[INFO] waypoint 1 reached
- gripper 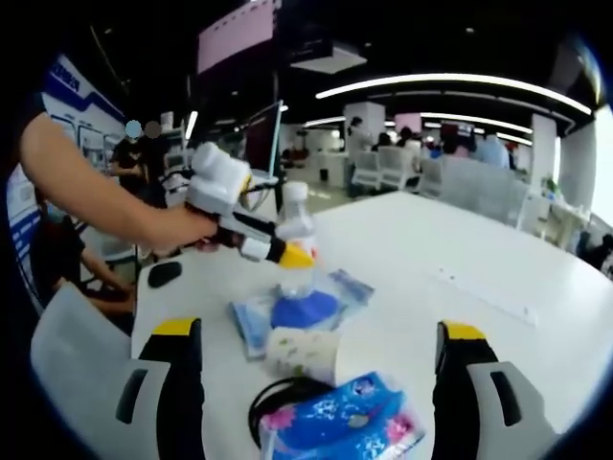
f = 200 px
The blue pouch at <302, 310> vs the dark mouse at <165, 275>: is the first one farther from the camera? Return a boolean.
False

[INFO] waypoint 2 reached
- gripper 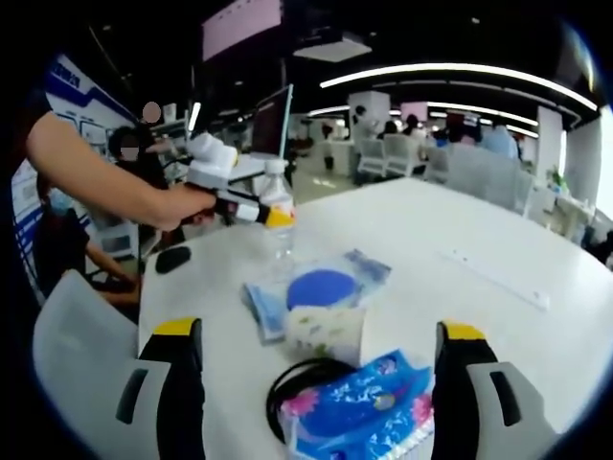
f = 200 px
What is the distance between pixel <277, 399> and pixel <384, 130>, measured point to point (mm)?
Approx. 3049 mm.

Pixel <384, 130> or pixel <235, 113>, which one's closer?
Pixel <384, 130>.

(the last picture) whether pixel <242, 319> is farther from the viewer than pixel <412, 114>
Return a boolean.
False

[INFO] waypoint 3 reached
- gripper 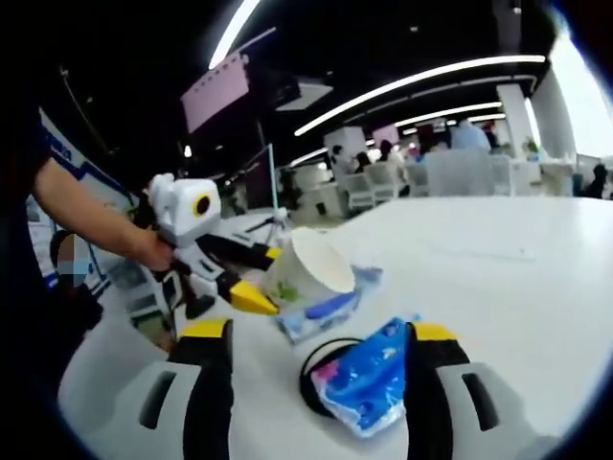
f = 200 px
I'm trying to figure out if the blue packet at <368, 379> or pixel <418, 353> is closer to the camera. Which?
Pixel <418, 353>.

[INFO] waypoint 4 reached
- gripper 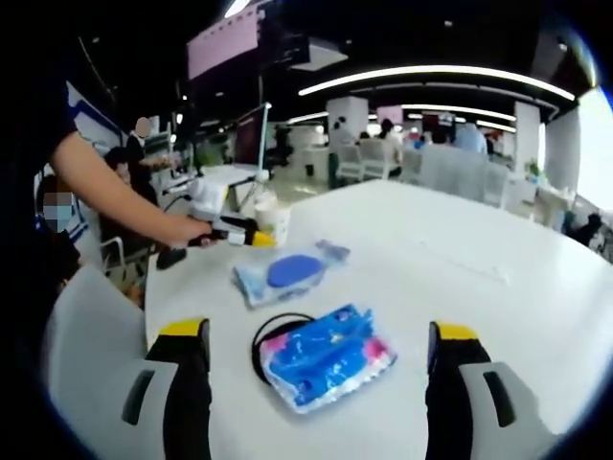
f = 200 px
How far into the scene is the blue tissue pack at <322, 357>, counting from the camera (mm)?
Approx. 179 mm.

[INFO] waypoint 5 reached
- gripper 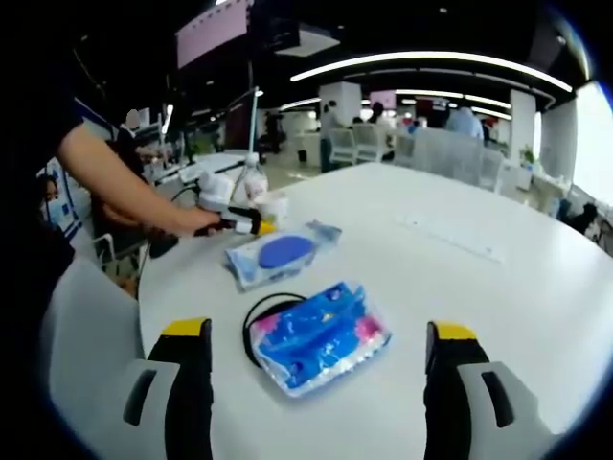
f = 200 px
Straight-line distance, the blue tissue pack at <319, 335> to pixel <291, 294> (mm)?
Approx. 90 mm.

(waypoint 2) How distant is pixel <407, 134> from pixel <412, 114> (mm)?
Approx. 313 mm.

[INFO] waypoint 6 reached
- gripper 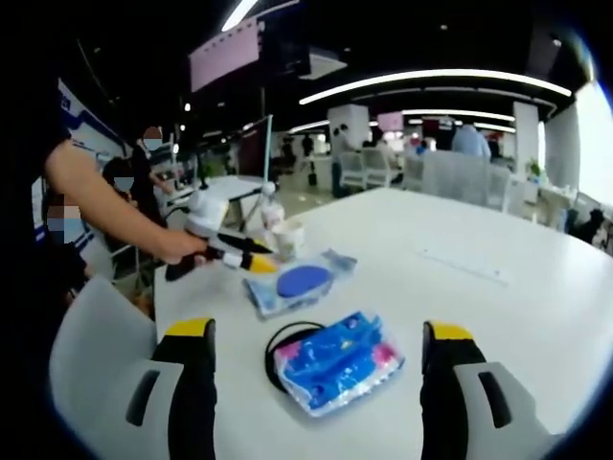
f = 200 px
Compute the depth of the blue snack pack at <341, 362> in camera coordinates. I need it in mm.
Approx. 189 mm.

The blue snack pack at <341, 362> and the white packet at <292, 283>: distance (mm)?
Approx. 213 mm.

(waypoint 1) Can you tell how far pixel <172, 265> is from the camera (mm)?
Approx. 400 mm.

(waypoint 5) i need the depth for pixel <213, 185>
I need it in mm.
Approx. 332 mm.

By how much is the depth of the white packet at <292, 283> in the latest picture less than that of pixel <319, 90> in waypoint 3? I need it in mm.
2356 mm.

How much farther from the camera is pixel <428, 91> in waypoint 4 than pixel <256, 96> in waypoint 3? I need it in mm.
3257 mm.

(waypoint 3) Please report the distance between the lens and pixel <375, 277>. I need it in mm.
Approx. 373 mm.

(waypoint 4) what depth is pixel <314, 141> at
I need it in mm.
Approx. 4763 mm.

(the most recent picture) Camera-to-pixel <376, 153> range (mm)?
Approx. 2470 mm.

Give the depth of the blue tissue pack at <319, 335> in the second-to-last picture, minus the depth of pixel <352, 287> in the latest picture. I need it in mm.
-186 mm.

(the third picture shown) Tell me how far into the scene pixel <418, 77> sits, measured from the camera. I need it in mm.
Approx. 2550 mm.

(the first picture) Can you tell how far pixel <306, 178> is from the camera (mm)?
Approx. 4827 mm.

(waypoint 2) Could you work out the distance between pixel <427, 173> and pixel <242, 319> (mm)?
Approx. 2723 mm.

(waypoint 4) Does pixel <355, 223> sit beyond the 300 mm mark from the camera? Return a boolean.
True

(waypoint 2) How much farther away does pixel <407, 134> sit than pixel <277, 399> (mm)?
Approx. 2085 mm.

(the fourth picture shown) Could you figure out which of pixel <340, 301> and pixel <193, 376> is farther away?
Pixel <340, 301>.

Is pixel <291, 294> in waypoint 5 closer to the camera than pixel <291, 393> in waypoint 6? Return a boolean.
False

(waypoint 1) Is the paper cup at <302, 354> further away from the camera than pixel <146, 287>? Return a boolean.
False

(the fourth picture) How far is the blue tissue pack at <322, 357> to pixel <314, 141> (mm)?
Approx. 5195 mm.

